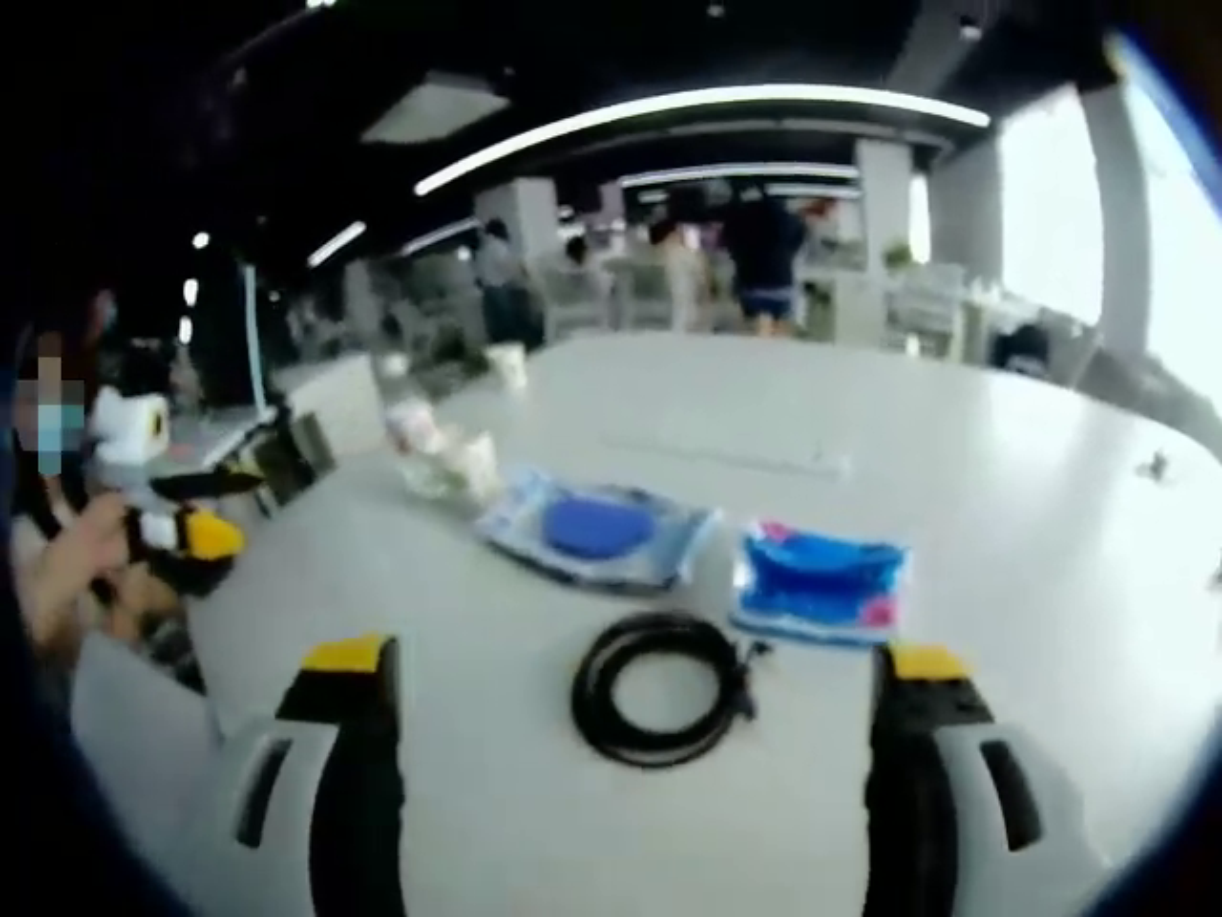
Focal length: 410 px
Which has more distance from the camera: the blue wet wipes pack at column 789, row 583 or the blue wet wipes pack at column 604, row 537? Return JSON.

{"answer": "blue wet wipes pack at column 604, row 537"}

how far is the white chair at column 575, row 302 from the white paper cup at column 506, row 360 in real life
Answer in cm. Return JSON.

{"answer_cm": 231.6}

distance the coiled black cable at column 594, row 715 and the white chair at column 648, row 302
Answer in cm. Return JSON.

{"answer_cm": 270.3}

